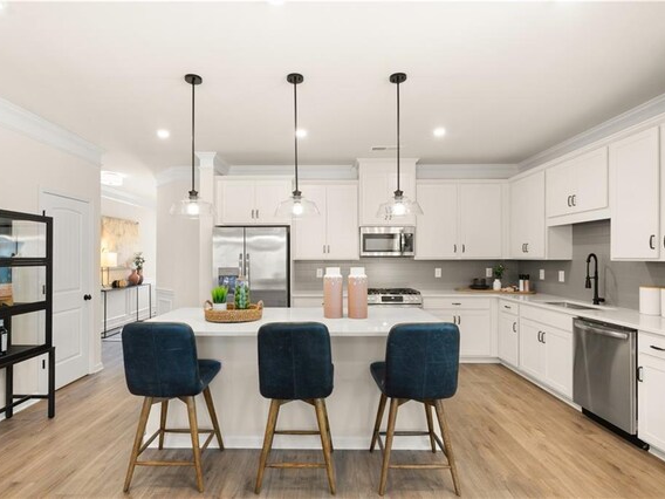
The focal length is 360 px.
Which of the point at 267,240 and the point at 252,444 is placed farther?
the point at 267,240

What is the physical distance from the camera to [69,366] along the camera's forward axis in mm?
3825

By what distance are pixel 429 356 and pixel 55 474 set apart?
2471 mm

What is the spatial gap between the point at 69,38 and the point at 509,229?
491 cm

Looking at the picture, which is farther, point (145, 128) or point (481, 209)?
point (481, 209)

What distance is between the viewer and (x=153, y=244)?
8.21 metres

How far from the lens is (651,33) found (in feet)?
7.18

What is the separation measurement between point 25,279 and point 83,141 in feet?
5.77

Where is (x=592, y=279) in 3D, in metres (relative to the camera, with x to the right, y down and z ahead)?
(2.73, 0.31, 3.90)

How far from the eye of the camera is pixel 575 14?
201cm

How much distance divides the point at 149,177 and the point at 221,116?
10.7ft

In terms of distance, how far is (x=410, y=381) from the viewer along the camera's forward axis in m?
2.05

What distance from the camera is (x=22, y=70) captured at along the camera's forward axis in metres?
2.48

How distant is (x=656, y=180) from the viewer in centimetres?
278

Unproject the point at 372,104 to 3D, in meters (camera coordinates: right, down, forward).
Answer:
(0.34, -1.24, 3.11)

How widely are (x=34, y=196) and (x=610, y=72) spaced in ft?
16.1

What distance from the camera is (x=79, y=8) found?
187 centimetres

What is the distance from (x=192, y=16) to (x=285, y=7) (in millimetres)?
518

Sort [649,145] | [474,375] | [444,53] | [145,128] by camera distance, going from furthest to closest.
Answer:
1. [474,375]
2. [145,128]
3. [649,145]
4. [444,53]

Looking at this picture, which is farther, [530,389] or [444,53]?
[530,389]

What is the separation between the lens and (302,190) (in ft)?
15.8

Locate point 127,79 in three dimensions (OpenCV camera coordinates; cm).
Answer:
(-150, -124, 259)

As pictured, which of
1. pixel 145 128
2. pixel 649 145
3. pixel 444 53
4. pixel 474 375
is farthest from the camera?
pixel 474 375
